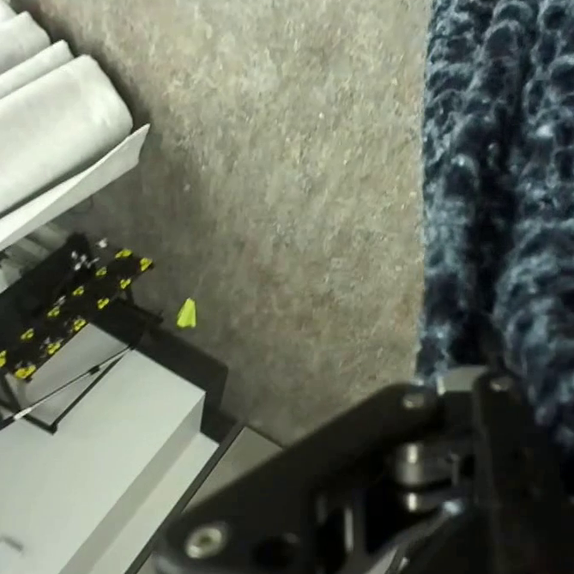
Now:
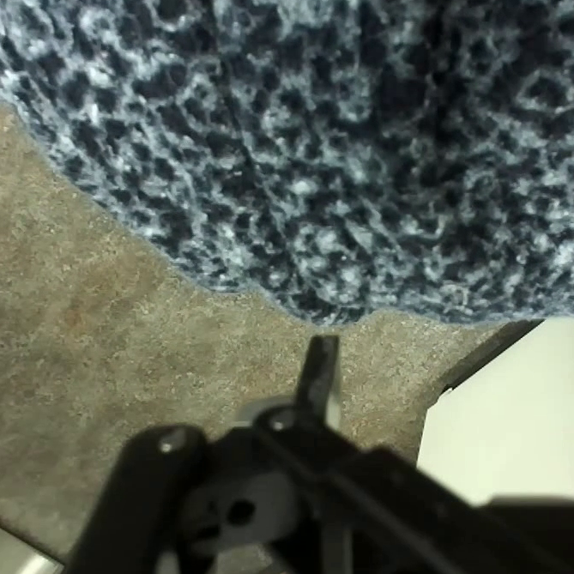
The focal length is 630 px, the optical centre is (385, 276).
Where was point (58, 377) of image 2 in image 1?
[394, 363]
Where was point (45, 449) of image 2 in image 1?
hidden
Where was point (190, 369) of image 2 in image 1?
hidden
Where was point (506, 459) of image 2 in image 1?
out of view
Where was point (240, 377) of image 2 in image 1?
hidden
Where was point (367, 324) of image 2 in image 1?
out of view
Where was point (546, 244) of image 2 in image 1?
out of view
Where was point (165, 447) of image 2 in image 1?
on the gripper
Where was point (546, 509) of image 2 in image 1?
on the gripper
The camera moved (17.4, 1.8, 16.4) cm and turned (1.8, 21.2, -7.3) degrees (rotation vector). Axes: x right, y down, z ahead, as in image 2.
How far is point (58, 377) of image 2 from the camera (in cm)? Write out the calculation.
In image 1: (394, 363)
Lens distortion: small
Without the rotation = (394, 363) rotated by (-1.8, -21.2, 7.3) degrees = (137, 375)
Disparity in x = 137 - 58 = 79 px
Pixels from centre = 137 - 385 = -248 px
Depth = (focal length · move right - pixels from centre · move ahead) / disparity = (630 · 17.4 - (-248) · 16.4) / 79 = (10962 - (-4067.2)) / 79 = 15029.2 / 79 = 190.2 cm
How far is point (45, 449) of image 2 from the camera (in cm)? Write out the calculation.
In image 1: hidden, so can't triangulate
Estimated depth ≈ 210.6 cm
